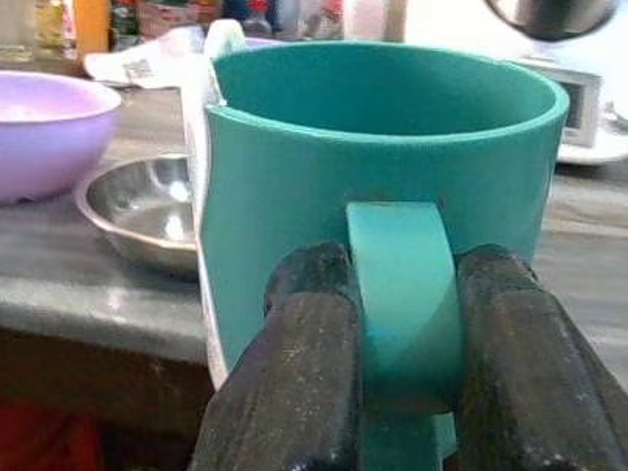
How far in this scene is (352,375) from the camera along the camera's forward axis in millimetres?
65

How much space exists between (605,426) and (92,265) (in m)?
0.33

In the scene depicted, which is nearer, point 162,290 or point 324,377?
point 324,377

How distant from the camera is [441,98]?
0.558 ft

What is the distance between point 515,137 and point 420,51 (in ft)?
0.23

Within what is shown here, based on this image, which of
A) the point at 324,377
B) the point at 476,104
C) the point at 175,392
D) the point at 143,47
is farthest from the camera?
the point at 143,47

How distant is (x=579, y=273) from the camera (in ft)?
1.35

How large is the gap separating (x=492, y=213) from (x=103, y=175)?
31.1cm

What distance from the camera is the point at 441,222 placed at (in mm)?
96

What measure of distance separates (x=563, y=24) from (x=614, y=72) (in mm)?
71

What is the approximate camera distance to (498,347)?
2.69 inches

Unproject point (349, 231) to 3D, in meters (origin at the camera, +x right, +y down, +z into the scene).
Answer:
(0.006, -0.001, 0.096)

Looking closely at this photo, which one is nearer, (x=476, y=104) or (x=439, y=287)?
(x=439, y=287)

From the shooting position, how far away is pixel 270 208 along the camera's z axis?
10.9 centimetres

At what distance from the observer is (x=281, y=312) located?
7.5 centimetres

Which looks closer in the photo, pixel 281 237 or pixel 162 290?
pixel 281 237

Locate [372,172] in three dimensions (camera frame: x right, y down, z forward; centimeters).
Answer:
(0.9, -1.0, 9.8)

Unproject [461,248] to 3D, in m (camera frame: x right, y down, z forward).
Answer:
(0.026, 0.002, 0.111)

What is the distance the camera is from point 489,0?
0.69 meters

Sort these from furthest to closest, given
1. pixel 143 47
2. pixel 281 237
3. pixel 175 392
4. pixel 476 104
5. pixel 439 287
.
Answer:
pixel 143 47 → pixel 175 392 → pixel 476 104 → pixel 281 237 → pixel 439 287

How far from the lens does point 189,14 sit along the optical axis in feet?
2.65

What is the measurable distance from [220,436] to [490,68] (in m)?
0.12

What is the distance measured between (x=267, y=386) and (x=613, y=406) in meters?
0.04
